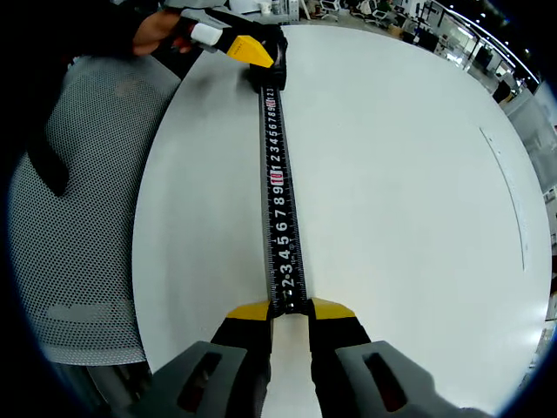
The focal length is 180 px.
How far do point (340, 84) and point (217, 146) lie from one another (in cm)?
18.4

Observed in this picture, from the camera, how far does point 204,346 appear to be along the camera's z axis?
0.176 ft

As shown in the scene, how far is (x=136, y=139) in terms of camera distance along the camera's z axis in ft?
0.59

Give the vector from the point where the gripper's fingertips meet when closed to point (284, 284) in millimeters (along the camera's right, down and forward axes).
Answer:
(-5, -17, -15)

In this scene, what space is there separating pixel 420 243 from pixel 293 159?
14.0cm

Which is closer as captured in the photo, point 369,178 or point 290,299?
point 290,299

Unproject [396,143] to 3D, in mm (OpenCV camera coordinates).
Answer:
(122, -78, 166)

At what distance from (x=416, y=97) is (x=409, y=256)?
26.0cm

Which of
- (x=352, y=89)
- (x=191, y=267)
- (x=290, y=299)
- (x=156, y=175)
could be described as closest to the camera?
(x=290, y=299)

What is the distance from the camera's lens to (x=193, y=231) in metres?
0.15

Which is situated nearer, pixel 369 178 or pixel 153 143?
pixel 369 178

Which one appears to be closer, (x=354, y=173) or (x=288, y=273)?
(x=288, y=273)

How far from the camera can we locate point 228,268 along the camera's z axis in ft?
0.45

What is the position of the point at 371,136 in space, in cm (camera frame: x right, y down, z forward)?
(9.1, -8.2, 16.8)

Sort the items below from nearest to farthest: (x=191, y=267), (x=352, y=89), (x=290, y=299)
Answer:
(x=290, y=299) < (x=191, y=267) < (x=352, y=89)

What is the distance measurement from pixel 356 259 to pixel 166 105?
0.36 metres

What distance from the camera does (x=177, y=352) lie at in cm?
11.2

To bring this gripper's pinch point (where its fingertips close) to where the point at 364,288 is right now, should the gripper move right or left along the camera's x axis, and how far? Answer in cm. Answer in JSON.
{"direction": "right", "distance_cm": 5.7}

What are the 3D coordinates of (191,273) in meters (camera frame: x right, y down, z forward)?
(-0.079, 0.050, 0.135)

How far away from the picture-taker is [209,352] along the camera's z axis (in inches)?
1.99

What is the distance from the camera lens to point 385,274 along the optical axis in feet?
0.42

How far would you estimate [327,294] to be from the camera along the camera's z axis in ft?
0.41

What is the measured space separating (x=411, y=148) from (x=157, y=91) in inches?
15.19

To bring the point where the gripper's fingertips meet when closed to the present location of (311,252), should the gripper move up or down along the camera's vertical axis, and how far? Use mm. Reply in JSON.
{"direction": "up", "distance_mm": 33}

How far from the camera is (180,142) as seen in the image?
0.18m

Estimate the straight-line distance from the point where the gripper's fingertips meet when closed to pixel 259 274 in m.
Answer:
0.03

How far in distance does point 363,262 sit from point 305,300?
5.6 cm
